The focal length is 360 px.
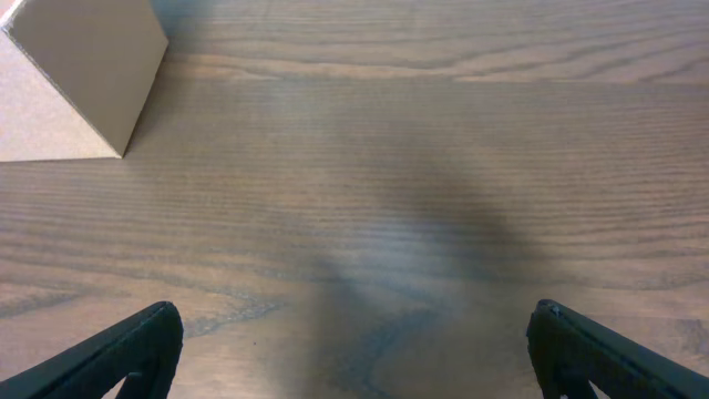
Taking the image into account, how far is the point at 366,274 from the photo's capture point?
0.656 ft

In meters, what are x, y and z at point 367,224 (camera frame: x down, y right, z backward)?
(0.016, 0.010, -0.217)

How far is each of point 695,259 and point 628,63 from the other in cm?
17.1

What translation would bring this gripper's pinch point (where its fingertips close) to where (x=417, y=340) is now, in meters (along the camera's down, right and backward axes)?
(0.037, 0.033, -0.086)

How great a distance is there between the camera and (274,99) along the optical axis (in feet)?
0.906

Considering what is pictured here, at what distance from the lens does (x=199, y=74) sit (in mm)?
295

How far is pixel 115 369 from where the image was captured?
7.1 cm

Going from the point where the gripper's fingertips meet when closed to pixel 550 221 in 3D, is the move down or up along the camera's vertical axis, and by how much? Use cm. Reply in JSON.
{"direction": "up", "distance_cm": 2.1}

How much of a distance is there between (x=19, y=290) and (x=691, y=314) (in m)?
0.362

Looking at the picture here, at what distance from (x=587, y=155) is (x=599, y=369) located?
0.213m

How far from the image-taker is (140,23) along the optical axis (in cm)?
27.5

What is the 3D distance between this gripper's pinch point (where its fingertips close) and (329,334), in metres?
0.096

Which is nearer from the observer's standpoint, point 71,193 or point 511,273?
point 511,273

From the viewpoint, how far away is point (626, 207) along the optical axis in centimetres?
21.7

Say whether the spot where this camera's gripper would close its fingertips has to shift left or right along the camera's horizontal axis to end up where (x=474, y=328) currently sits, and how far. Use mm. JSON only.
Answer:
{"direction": "right", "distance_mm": 63}

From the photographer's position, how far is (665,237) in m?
0.206

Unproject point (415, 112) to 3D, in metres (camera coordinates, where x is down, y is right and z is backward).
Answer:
(-0.063, 0.048, -0.265)

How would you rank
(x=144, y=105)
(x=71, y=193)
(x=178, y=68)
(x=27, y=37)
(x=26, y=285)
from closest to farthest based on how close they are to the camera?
(x=27, y=37)
(x=26, y=285)
(x=71, y=193)
(x=144, y=105)
(x=178, y=68)

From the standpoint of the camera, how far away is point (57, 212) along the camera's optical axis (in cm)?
22.7

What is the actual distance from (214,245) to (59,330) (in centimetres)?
8.8

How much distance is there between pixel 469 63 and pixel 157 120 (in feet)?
0.813

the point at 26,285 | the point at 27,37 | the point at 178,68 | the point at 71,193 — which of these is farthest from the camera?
the point at 178,68

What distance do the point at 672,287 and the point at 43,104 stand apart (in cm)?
36.3

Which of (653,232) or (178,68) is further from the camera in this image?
(178,68)

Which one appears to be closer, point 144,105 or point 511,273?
point 511,273

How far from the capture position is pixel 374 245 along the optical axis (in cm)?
20.9

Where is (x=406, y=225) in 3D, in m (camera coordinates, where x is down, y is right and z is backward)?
(0.016, 0.033, -0.215)
